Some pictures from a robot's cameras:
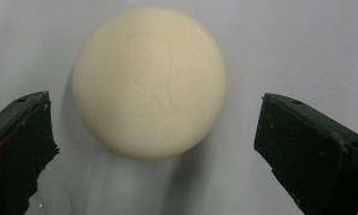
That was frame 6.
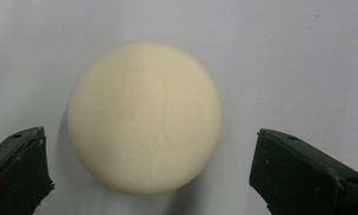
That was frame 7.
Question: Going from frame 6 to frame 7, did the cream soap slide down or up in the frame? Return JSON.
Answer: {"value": "down"}

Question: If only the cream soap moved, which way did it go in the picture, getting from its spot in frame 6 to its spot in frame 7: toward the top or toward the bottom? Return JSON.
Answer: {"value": "toward the bottom"}

